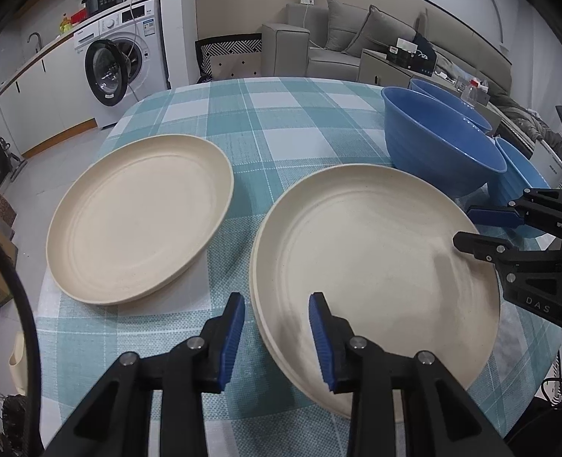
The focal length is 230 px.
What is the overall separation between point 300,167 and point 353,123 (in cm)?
15.7

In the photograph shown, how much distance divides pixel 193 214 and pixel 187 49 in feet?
5.018

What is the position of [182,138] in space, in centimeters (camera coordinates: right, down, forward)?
(-10.7, -10.0, 22.4)

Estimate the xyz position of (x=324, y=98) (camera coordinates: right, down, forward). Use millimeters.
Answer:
(81, -244, 379)

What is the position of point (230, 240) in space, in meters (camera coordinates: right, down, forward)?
(-0.040, 0.009, 0.179)

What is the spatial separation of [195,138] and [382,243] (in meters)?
0.208

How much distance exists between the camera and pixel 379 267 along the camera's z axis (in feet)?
0.535

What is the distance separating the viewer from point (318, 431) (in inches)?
3.86

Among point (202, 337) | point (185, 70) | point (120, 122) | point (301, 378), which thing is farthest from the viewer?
point (185, 70)

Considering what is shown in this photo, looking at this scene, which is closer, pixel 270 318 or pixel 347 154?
pixel 270 318

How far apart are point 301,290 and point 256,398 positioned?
0.077 metres

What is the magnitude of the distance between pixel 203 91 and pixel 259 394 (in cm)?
48.8

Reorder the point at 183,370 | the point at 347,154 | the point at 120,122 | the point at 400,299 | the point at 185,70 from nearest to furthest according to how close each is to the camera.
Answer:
the point at 183,370
the point at 400,299
the point at 347,154
the point at 120,122
the point at 185,70

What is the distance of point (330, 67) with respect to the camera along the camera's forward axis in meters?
1.058

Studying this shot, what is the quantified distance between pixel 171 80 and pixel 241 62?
708mm

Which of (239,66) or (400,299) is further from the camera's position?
(239,66)

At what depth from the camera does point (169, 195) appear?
0.655 ft

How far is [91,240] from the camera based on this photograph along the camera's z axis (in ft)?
0.537

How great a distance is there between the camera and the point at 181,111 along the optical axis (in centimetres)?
32.7

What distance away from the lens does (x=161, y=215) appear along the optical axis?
7.35 inches

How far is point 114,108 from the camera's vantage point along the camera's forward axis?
1.121 metres

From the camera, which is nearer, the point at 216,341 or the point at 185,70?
the point at 216,341

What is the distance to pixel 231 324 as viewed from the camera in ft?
0.291
